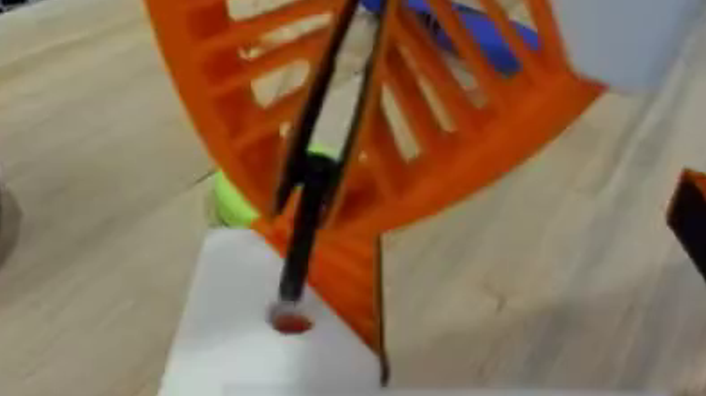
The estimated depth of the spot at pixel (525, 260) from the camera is 405 mm.
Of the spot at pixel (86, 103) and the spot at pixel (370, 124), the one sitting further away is the spot at pixel (86, 103).
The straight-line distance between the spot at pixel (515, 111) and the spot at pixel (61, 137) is 428 mm.
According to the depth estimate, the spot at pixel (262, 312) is 115 mm from the camera.
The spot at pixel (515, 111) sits 121 mm from the camera.
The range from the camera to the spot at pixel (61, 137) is 475 mm.
